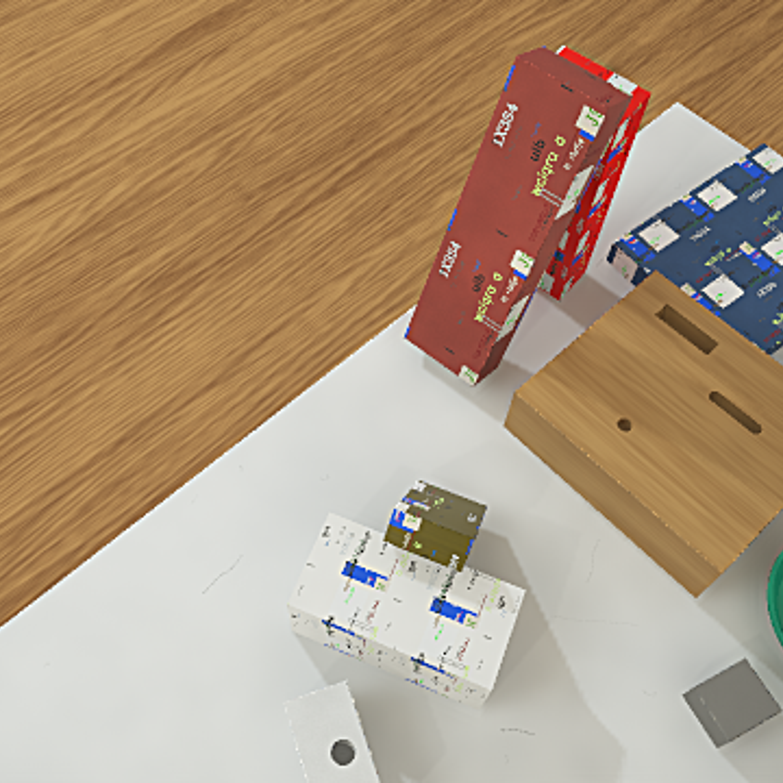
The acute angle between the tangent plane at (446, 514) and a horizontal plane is 52°.
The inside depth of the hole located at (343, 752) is 1.5 cm.
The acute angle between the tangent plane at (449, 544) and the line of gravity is 54°.
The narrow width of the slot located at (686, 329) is 1.3 cm.
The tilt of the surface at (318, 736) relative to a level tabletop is 1°.
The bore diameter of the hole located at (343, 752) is 1.3 cm.
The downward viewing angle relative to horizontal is 60°.
